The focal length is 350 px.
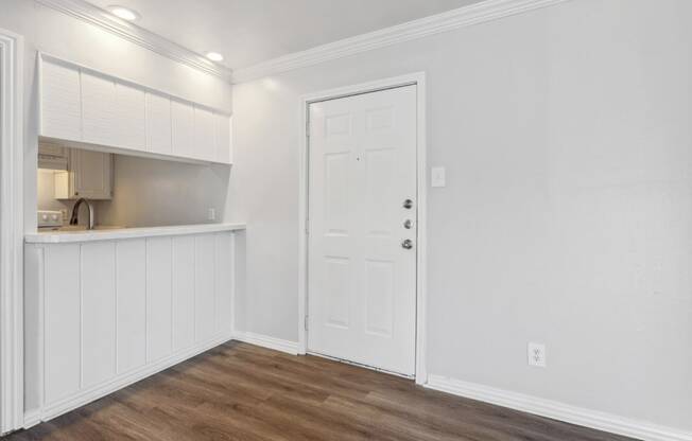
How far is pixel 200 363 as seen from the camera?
107 inches

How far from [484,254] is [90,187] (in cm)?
434

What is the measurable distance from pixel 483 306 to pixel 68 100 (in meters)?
2.83

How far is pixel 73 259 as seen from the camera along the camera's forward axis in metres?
2.07

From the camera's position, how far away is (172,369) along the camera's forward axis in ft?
8.58

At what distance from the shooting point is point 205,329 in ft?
9.72

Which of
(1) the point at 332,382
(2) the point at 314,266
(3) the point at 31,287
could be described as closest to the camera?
(3) the point at 31,287

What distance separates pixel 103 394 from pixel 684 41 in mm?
3810

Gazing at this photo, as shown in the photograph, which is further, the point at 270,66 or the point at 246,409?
the point at 270,66

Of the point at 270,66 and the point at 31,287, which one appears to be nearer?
the point at 31,287

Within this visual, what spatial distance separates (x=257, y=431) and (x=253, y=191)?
75.3 inches

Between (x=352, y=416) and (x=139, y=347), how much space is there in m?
1.55

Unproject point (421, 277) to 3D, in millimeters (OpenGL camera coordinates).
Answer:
(518, -388, -2402)

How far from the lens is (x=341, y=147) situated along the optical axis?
9.02 ft

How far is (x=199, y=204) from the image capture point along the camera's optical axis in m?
3.43

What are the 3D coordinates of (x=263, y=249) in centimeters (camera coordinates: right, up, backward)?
(-72, -26, -310)

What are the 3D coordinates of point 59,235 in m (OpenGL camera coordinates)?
(-1.55, -0.08, -1.91)

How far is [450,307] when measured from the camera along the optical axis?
91.4 inches

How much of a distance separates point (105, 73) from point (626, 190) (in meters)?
3.19

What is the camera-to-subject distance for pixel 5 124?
185 centimetres

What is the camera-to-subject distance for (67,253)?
2.04 metres

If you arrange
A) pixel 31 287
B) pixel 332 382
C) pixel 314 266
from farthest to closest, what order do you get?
pixel 314 266 > pixel 332 382 > pixel 31 287

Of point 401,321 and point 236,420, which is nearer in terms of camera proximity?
point 236,420
